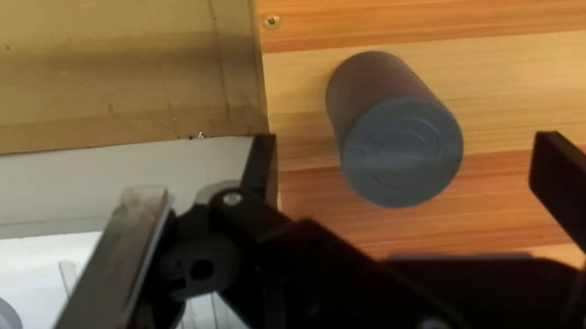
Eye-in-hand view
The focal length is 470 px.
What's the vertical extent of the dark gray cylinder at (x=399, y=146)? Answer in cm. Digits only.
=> 7.0
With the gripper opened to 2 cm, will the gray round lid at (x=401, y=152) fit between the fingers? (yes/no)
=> No
